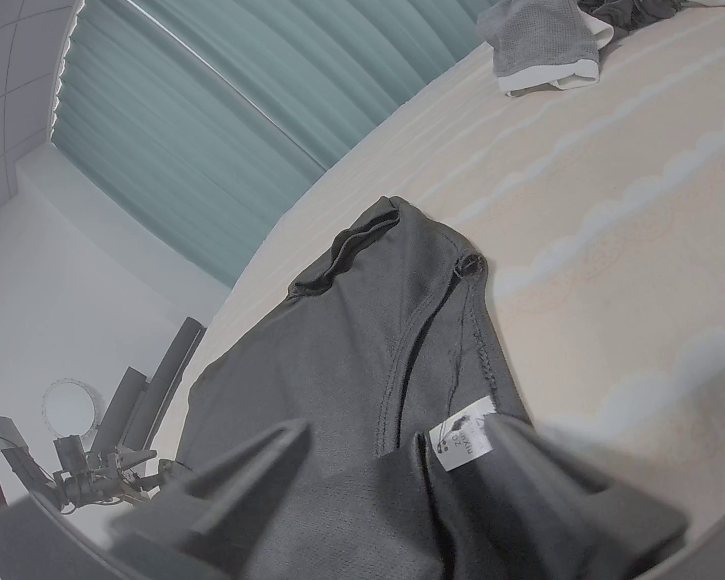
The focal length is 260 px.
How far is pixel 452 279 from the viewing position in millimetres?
145

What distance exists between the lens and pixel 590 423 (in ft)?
0.199

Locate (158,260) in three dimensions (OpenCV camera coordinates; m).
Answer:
(-1.876, -0.260, 2.091)

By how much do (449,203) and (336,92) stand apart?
4.669 feet

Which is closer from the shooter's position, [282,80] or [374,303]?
[374,303]

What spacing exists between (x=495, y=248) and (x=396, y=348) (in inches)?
3.22

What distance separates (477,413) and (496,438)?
0.016m

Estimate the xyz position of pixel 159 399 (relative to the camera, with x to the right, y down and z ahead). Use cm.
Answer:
(-158.1, 83.2, 167.9)

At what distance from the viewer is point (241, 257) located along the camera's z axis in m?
2.223

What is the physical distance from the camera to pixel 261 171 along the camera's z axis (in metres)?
1.614

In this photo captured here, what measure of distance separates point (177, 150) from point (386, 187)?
197.0cm

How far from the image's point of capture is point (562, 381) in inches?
3.01

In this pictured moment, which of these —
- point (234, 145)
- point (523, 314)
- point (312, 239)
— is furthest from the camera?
point (234, 145)

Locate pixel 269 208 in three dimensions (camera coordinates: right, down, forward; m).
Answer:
(-0.676, -0.587, 1.820)

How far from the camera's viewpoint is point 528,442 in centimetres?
6.5

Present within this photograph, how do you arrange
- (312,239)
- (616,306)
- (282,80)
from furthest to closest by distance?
(282,80) > (312,239) > (616,306)

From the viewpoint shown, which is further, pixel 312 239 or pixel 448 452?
pixel 312 239

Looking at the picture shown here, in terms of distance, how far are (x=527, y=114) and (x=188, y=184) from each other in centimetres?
220.6

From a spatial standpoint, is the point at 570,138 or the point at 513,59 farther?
the point at 513,59

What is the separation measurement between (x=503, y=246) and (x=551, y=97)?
198 millimetres

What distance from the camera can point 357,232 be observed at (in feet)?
0.846

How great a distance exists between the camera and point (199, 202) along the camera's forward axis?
71.78 inches

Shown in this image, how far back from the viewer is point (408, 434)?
0.363 feet
